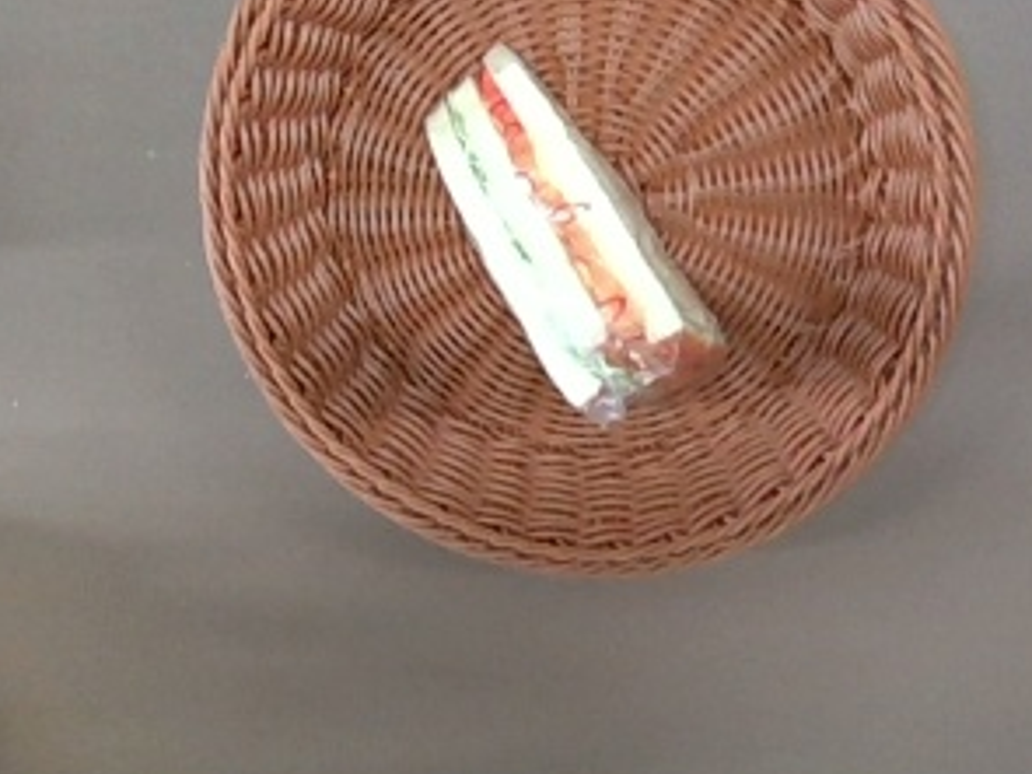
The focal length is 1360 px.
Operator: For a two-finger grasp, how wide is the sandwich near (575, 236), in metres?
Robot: around 0.057m
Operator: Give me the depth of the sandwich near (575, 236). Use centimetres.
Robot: around 47.8cm
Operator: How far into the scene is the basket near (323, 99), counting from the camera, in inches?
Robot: around 21.2in
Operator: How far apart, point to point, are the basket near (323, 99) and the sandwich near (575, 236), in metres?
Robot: around 0.137m
